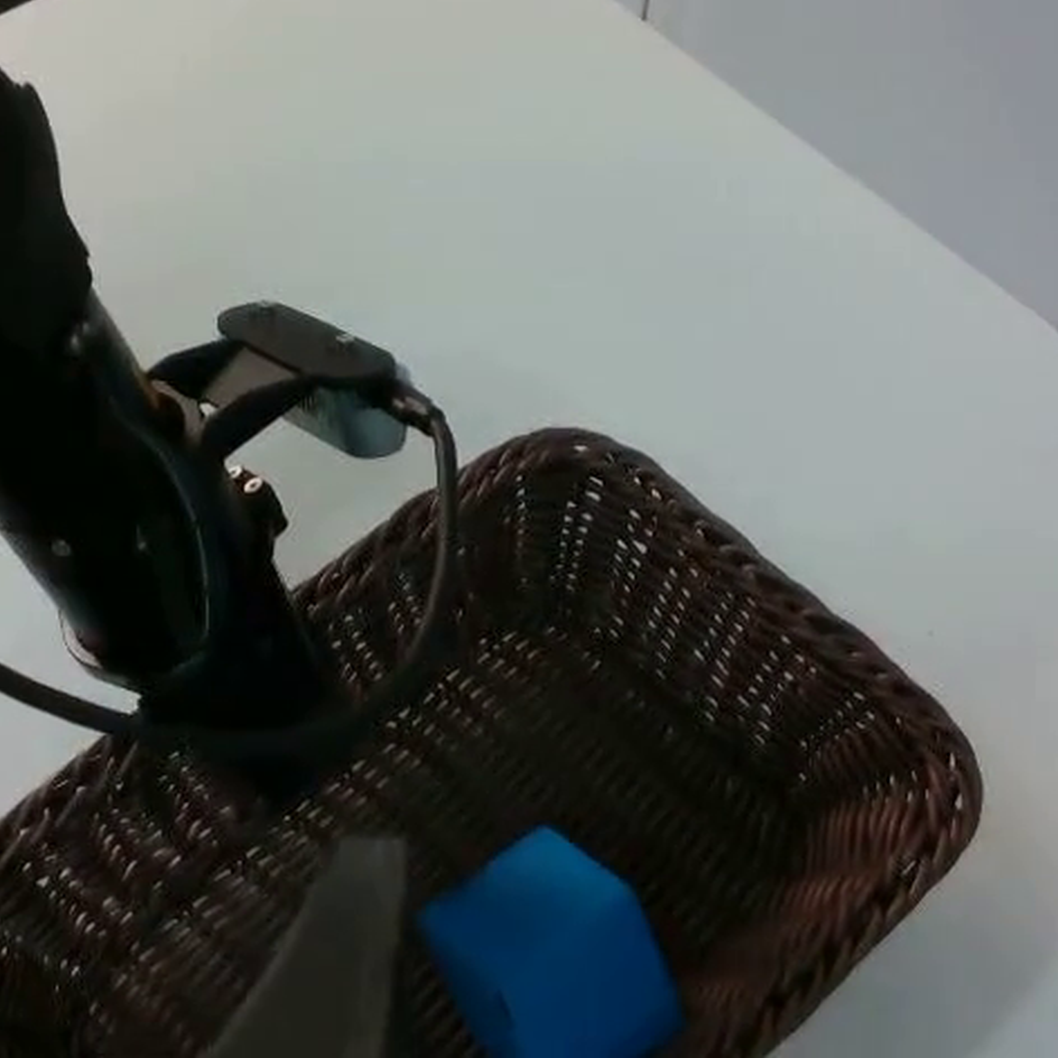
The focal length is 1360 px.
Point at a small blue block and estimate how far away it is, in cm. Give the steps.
Pixel: (548, 951)
Endpoints: (460, 1007), (643, 916)
Apparent span = √((643 − 460)² + (1007 − 916)²) = 204 px
Physical span ≈ 6.3 cm
Depth = focal length × physical span ÷ apparent span = 1360 × 6.3 ÷ 204 = 42.0 cm
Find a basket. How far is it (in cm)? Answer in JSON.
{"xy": [651, 698], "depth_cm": 49.7}
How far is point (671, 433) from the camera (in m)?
0.570
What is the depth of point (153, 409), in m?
0.341
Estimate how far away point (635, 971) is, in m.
0.407
